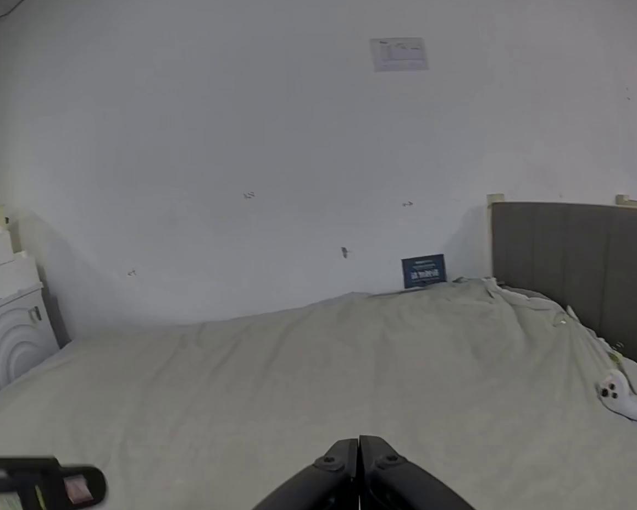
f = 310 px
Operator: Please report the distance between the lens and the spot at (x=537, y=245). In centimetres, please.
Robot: The depth is 74.0 cm.
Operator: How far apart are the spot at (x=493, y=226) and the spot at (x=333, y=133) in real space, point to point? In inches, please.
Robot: My estimate is 27.8 in.
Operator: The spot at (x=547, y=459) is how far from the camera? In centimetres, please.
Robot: The spot at (x=547, y=459) sits about 26.9 cm away.
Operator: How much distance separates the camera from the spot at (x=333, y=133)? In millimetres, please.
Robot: Estimated at 1176 mm.
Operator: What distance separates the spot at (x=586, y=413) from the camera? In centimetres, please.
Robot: 30.9 cm from the camera.
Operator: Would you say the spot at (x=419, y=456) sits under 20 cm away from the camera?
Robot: No
